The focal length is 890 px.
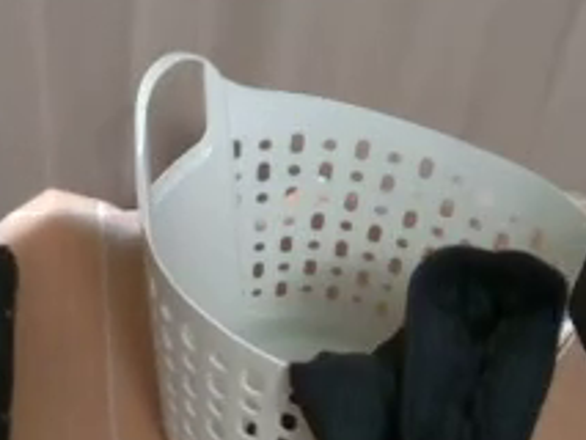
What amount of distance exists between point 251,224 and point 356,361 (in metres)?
0.392

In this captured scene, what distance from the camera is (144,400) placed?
1.027 metres

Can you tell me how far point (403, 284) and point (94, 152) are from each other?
0.458 m

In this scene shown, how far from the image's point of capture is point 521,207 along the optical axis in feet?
3.000

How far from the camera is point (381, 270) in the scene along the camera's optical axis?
1052 millimetres

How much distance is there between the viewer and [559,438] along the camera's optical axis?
107.2 centimetres

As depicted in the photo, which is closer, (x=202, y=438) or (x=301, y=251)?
(x=202, y=438)

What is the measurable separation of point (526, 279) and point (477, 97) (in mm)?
598

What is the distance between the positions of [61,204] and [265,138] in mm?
435

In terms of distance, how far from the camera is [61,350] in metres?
1.068

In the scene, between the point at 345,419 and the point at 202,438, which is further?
the point at 202,438

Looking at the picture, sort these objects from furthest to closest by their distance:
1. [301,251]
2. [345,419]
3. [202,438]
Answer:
[301,251]
[202,438]
[345,419]

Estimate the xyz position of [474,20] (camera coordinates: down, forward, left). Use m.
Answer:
(-0.245, 1.188, -0.223)

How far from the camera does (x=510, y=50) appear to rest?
1226mm

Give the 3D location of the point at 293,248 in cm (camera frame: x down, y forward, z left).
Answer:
(3.5, 105.2, 0.0)

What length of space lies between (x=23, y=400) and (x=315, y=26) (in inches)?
22.62

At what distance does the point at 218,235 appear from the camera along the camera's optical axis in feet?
3.240

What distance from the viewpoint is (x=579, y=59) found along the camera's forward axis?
125.2 centimetres

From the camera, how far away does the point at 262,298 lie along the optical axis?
3.543 feet

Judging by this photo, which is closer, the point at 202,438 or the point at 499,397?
the point at 499,397

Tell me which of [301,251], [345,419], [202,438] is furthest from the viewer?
[301,251]

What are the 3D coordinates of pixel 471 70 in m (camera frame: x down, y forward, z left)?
(-0.192, 1.236, -0.230)

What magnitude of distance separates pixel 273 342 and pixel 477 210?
0.293 m
